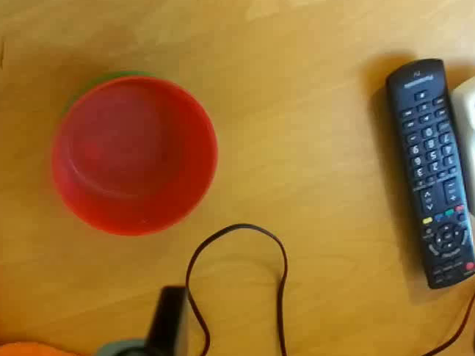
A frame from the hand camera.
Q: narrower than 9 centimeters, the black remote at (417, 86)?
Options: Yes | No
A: Yes
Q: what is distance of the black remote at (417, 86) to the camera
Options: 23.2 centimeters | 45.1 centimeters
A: 45.1 centimeters
